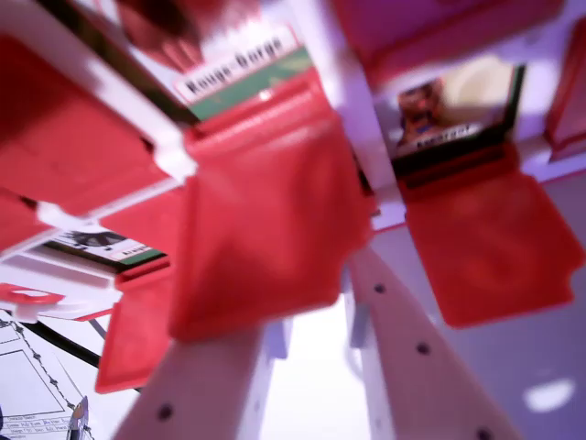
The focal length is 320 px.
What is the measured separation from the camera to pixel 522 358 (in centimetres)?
10.7

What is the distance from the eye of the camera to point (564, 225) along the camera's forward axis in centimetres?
6.0

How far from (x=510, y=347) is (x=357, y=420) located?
0.065 m

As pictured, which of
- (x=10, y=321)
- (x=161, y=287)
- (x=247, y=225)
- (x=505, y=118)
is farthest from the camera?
(x=10, y=321)

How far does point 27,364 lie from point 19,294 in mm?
93

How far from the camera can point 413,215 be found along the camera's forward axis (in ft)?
0.242

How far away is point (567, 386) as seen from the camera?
0.349 feet

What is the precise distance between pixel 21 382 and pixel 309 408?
15.9cm

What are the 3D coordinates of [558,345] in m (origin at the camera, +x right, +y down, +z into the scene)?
(0.086, 0.045, 0.103)

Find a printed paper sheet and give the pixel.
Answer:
(32, 385)

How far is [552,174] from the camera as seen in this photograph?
0.076 meters

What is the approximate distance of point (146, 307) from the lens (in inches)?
3.87

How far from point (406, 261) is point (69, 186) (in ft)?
0.307

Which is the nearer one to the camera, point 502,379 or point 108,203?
point 108,203

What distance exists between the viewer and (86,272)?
98 millimetres

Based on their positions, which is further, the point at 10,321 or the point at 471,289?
the point at 10,321

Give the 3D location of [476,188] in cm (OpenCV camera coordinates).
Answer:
(4.1, -0.4, 7.1)

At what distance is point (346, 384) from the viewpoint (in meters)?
0.124
